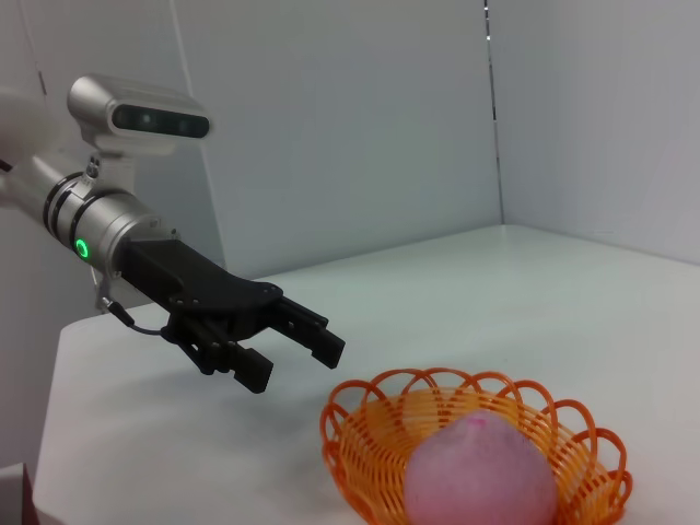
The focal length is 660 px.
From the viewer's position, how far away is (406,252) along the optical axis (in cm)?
85.4

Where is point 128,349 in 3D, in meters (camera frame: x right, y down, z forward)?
(-0.217, 0.081, 0.633)

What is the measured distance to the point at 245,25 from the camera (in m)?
0.79

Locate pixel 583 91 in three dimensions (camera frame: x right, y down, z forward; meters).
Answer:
(0.251, -0.192, 0.742)

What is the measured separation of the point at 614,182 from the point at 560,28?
189 mm

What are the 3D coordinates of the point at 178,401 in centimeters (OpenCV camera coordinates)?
(-13.4, 10.4, 50.1)

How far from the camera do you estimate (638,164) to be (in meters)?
0.68

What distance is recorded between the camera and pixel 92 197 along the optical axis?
1.488 feet

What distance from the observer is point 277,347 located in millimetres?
585

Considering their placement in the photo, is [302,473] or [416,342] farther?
[416,342]

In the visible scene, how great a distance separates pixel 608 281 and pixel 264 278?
0.40 metres

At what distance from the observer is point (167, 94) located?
1.515ft

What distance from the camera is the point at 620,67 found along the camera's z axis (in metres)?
0.68

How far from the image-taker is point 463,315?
0.59m

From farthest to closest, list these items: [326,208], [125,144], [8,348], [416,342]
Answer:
[8,348]
[326,208]
[416,342]
[125,144]

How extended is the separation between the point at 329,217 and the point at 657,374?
0.50 m

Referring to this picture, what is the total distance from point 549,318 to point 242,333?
277mm

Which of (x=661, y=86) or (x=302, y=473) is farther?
(x=661, y=86)

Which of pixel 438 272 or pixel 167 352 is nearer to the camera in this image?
pixel 167 352

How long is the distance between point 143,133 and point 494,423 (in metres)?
0.30

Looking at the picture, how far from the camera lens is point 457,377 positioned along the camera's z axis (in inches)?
18.45

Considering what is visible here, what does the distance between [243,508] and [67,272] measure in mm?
862

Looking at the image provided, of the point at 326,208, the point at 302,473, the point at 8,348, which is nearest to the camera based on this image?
the point at 302,473
